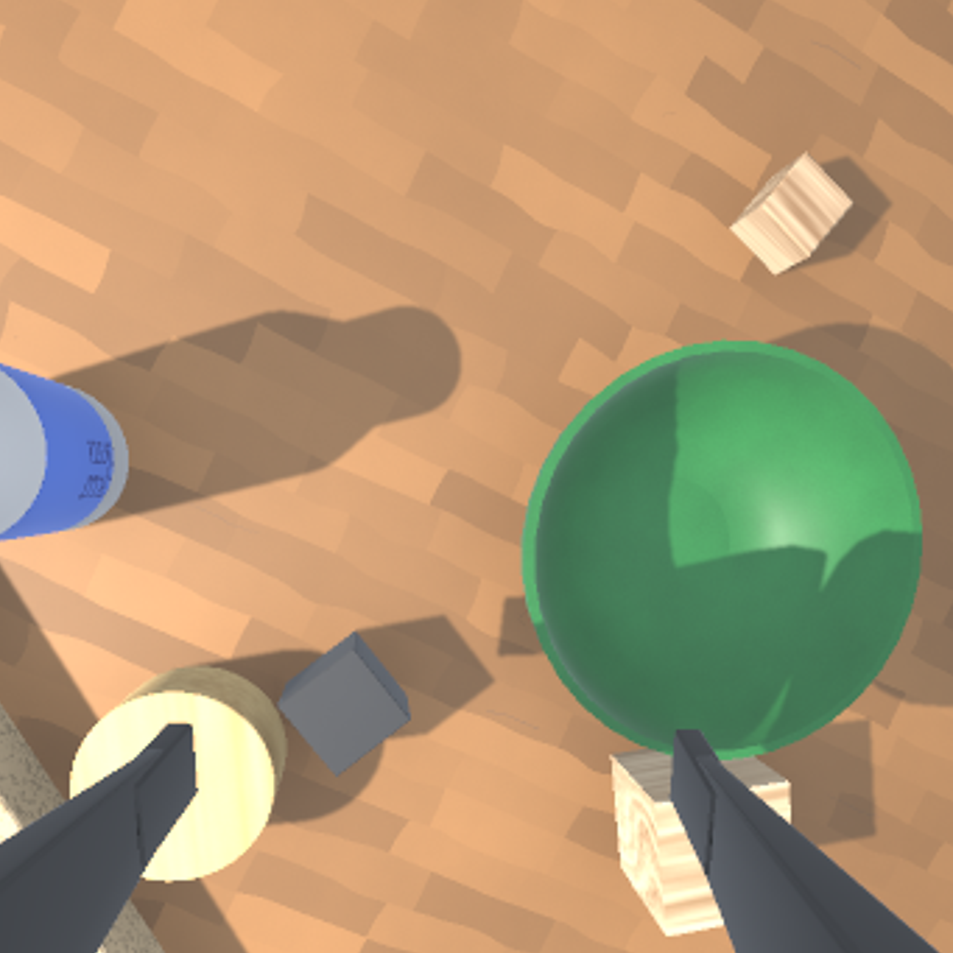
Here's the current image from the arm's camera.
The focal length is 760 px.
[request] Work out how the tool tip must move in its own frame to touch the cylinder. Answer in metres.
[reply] Left 0.066 meters, down 0.024 meters, forward 0.047 meters
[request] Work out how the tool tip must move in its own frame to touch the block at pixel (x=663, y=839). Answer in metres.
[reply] Right 0.068 meters, down 0.053 meters, forward 0.052 meters
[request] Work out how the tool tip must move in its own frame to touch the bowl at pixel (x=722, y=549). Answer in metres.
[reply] Right 0.098 meters, up 0.028 meters, forward 0.107 meters
